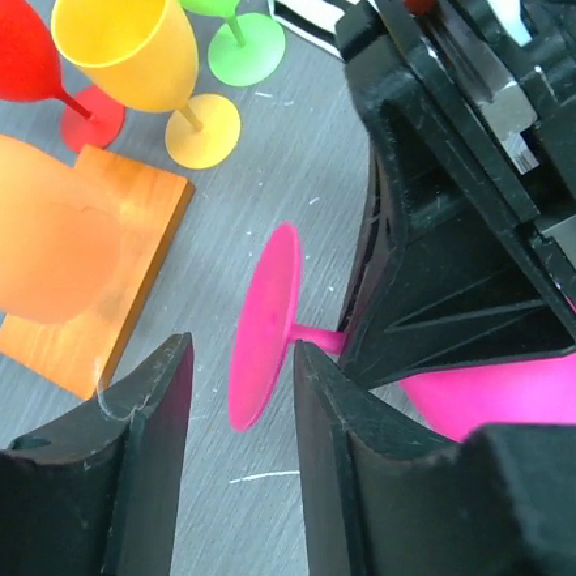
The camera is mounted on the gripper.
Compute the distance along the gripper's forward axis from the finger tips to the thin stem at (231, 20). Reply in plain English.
To be level with the thin stem at (231, 20), the gripper must still advance 14.4 inches.

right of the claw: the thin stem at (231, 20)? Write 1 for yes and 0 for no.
0

